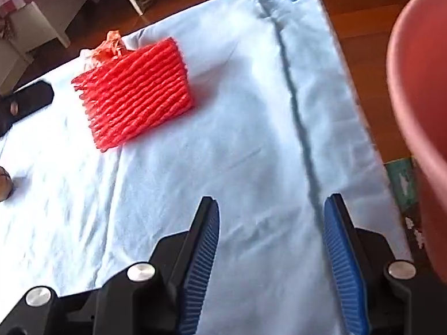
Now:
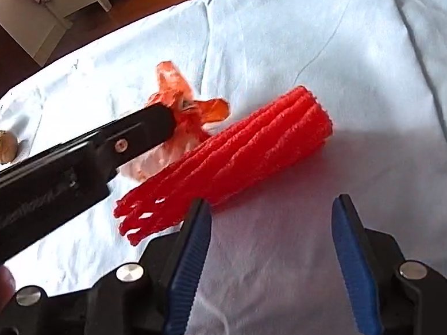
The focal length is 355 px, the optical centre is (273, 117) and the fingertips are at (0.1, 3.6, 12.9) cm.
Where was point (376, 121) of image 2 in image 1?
[250, 117]
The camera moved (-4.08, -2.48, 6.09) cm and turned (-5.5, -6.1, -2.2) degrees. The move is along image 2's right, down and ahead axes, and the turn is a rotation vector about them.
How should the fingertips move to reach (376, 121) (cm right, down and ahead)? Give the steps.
In image 1: (250, 117)
Lens distortion: small
Corrected for the turn = (250, 117) rotated by (5.5, 6.1, 2.2) degrees = (289, 83)
Parallax in x = 289 - 376 = -87 px
Pixels from centre = 289 - 273 = 16 px
Depth = (focal length × move right - pixels from centre × move ahead) / parallax = (355 × (-4.08) - 16 × 6.09) / (-87) = (-1448.4 - 97.44) / (-87) = -1545.84 / (-87) = 17.8 cm
Right of the camera = (x - centre x) × depth / focal length = (376 - 273) × 17.8 / 355 = 5.2 cm
Down from the camera = (y - centre y) × depth / focal length = (121 - 117) × 17.8 / 355 = 0.2 cm
Offset = (right, down, depth) - fingertips = (5.2, 0.2, 17.8) - (0.1, 3.6, 12.9) = (5.1, -3.4, 4.9) cm
Between the fingers? no
